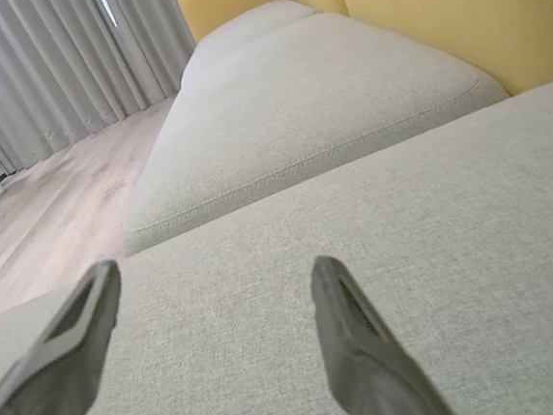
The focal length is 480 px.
From the viewpoint of this shot, is the surface at x=392, y=222 under 20 centimeters away? Return a boolean.
false
In this photo, does the surface at x=125, y=190 lie less than 400 centimeters from the point the shot was taken from? Return a boolean.
true
Going by depth from the camera, is the surface at x=473, y=62 the nearer one relative to the surface at x=534, y=139? Return a boolean.
false
